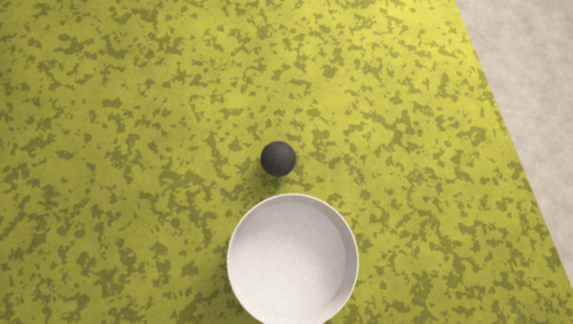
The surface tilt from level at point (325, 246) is 0 deg.
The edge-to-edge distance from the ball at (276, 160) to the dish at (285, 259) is 25 mm.
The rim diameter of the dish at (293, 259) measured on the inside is 124 mm.
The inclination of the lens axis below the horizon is 76 deg.
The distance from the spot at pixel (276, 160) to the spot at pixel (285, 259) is 107 mm.
